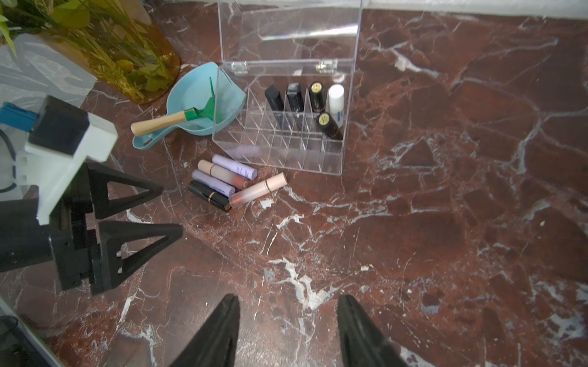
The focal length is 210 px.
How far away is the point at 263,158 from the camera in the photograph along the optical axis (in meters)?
0.34

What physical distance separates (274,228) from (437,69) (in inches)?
12.93

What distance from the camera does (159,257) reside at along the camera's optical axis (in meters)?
0.34

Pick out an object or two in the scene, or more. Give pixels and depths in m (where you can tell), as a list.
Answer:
- wooden handle (159, 122): 0.356 m
- teal scoop (197, 95): 0.411 m
- clear organizer (279, 149)

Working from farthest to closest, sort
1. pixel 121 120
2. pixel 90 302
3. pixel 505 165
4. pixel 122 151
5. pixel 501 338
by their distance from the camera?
pixel 121 120 → pixel 122 151 → pixel 90 302 → pixel 505 165 → pixel 501 338

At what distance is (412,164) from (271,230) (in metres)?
0.21

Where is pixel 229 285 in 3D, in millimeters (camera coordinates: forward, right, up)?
(295, -82, -135)

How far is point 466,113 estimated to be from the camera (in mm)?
282

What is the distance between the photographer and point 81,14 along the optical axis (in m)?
0.33

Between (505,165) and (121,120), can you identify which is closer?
(505,165)

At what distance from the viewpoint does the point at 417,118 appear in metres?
0.30

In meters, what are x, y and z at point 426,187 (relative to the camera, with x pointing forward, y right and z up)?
(0.270, 0.182, -0.003)

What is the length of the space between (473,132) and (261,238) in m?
0.32

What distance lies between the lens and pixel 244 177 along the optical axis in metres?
0.33

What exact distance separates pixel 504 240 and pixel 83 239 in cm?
44.0

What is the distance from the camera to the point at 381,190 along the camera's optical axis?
11.09 inches

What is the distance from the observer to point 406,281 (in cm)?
24.7

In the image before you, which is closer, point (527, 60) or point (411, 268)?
point (411, 268)
